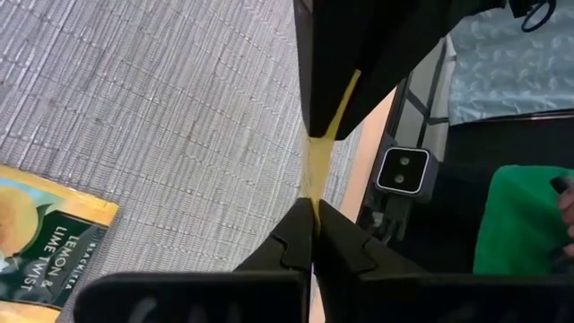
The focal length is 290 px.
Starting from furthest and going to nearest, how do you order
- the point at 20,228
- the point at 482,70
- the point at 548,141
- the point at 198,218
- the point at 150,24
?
the point at 482,70 > the point at 548,141 > the point at 198,218 > the point at 150,24 > the point at 20,228

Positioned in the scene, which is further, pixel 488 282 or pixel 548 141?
pixel 548 141

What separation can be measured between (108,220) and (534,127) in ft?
8.425

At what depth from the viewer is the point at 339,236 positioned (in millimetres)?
75

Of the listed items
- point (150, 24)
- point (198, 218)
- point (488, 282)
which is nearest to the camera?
point (488, 282)

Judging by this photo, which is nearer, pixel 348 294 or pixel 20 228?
pixel 348 294

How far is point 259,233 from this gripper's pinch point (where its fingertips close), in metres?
0.117

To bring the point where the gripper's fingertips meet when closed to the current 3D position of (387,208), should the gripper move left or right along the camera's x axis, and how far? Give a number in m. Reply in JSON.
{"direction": "right", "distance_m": 0.086}

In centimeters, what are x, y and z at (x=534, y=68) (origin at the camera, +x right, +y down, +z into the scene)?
(163.1, -63.1, 190.4)

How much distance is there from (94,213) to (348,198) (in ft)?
0.667

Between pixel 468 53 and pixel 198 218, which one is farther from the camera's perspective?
pixel 468 53

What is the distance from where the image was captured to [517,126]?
206.0 cm

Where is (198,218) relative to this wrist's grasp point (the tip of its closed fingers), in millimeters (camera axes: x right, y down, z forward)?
(-69, 16, 78)

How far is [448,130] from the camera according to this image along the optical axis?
242.5 cm

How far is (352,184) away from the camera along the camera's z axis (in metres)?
0.281

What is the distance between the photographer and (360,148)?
285 mm

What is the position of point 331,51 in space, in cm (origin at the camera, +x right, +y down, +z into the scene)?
(0.9, -2.4, 6.3)

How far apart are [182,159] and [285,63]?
0.350 feet

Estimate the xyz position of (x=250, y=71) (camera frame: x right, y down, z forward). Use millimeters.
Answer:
(-27, -65, 204)

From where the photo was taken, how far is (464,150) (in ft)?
7.520

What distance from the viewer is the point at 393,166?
0.283m

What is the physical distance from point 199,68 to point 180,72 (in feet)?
0.041

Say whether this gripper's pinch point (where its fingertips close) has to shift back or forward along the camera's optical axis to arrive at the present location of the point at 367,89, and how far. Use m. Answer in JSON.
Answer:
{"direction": "back", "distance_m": 0.037}

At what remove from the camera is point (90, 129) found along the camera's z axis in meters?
0.148

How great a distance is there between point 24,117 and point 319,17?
0.148 meters

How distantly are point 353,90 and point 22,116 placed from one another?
0.151 m

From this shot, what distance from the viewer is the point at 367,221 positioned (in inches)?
11.46
